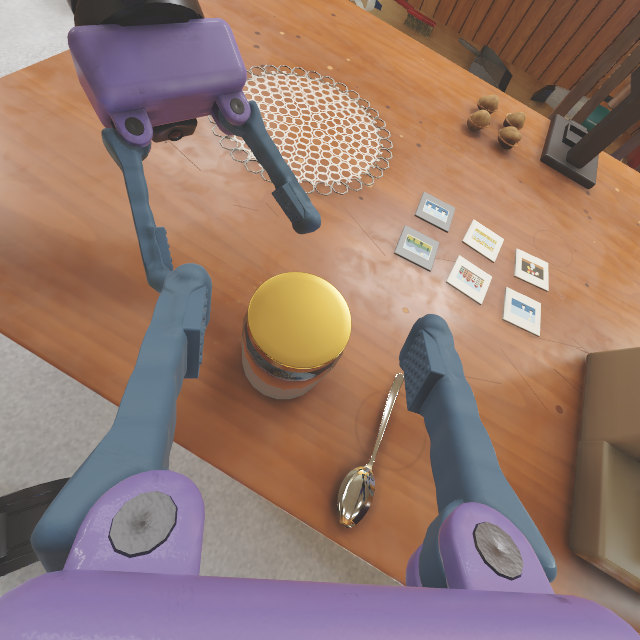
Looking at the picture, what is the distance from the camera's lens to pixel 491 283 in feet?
1.24

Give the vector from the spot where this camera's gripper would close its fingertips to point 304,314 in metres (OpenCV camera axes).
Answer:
(-0.007, -0.003, 0.055)

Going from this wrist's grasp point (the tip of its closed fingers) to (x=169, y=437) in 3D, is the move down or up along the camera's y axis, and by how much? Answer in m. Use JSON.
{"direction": "down", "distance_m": 0.029}

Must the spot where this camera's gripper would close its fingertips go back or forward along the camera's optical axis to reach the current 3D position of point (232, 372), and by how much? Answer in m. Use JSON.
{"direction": "forward", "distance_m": 0.128}

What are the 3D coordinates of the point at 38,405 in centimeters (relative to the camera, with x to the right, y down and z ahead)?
(-78.8, 23.9, 84.1)

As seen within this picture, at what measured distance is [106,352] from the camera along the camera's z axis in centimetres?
24.8

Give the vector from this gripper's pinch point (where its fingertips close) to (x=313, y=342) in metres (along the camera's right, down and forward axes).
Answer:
(-0.001, 0.015, 0.049)

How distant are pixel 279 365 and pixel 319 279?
6.5 centimetres

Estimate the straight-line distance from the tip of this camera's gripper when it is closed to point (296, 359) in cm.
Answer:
5.0

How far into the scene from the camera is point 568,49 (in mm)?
1595

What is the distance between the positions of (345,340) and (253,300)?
0.206 feet

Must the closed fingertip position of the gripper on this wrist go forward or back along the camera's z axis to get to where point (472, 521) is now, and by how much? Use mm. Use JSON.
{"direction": "back", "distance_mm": 74}

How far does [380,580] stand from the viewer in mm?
860

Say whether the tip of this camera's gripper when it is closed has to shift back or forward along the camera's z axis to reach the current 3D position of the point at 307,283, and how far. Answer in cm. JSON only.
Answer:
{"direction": "forward", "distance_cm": 6.4}

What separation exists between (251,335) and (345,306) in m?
0.06

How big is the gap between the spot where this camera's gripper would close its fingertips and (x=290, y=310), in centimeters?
5.6

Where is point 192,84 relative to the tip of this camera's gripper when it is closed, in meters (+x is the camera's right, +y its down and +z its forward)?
(-0.070, -0.133, 0.035)

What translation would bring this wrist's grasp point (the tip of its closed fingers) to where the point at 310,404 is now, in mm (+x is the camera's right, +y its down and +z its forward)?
(-6, 76, 133)

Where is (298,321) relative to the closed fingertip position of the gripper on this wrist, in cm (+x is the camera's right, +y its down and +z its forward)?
(-1.1, 0.2, 5.2)

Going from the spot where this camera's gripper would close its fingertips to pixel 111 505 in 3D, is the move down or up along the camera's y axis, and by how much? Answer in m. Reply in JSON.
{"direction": "down", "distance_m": 0.031}
